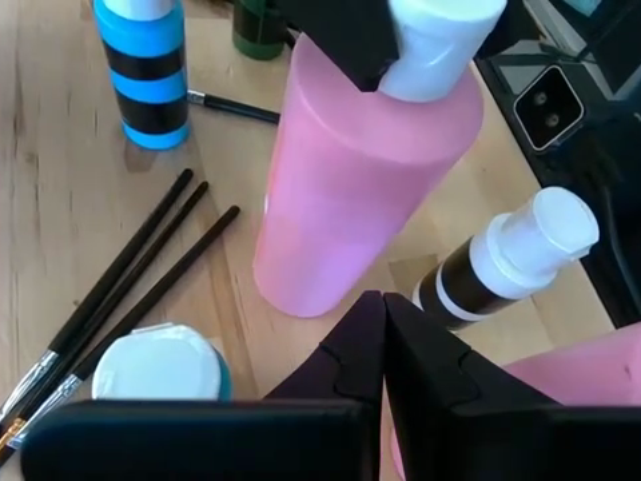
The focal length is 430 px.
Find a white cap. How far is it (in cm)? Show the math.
Location: (160, 365)
Edges: (100, 361), (219, 361)
Size in the image = 219 − 100 = 119 px
Actual size ≈ 2.6 cm
Depth = focal length × actual size ÷ size in the image = 430 × 2.6 ÷ 119 = 9.4 cm
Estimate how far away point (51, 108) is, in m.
0.23
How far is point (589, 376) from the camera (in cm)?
9.4
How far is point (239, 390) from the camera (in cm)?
19.3
